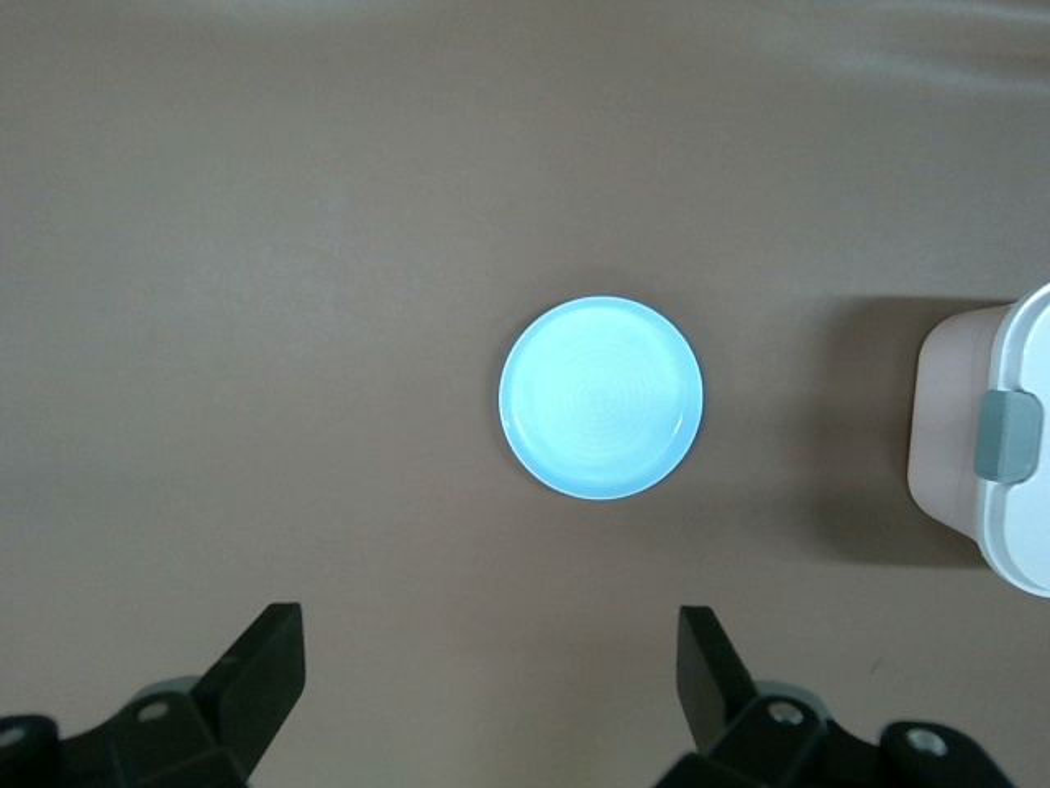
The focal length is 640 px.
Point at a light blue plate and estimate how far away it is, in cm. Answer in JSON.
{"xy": [601, 398], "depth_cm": 59.4}
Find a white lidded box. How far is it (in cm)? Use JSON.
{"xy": [1001, 493], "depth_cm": 45.6}
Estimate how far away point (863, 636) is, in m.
0.623
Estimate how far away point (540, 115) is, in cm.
57.7
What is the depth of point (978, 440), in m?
0.461
